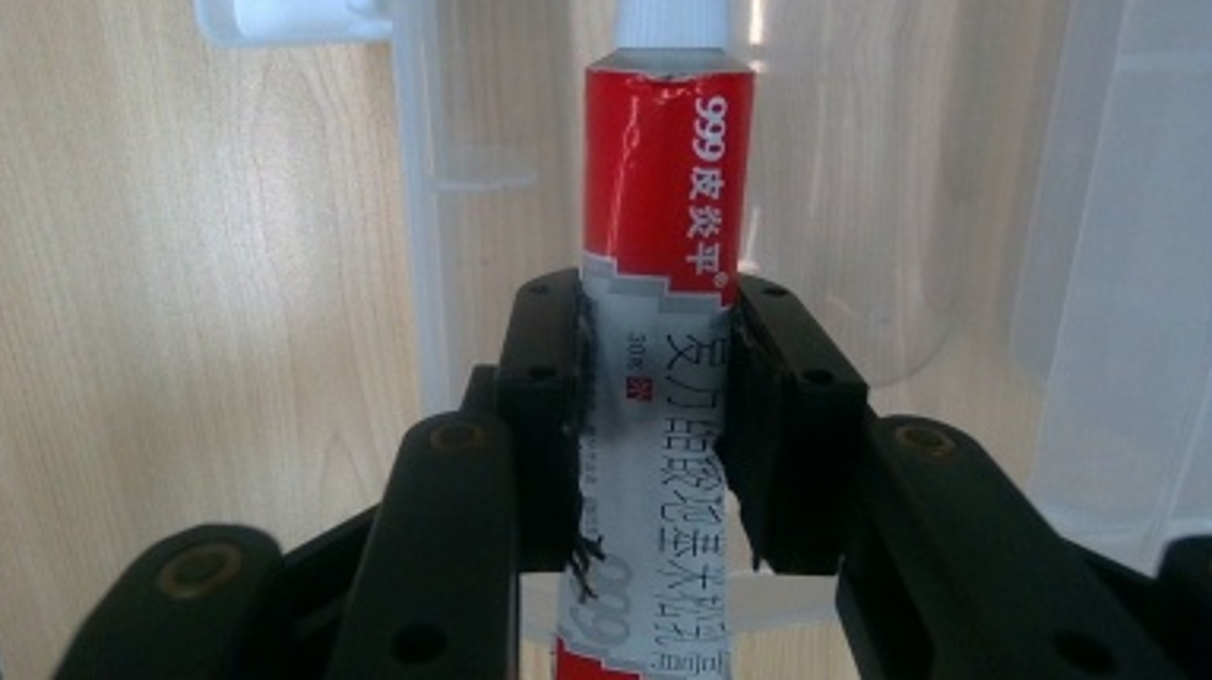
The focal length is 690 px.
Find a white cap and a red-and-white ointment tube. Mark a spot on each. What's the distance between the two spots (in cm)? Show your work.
White cap: pixel (688, 17), depth ≈ 8.7 cm
Red-and-white ointment tube: pixel (669, 86), depth ≈ 8.1 cm
Offset in the image plane ≈ 1.1 cm
Depth offset = 8.7 - 8.1 = 0.6 cm
Straight-line distance = √(offset in the image plane² + depth offset²) = √(1.1² + 0.6²) = 1.3 cm
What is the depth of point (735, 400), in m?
0.090
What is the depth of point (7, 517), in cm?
23.0
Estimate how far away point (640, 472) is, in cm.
9.3
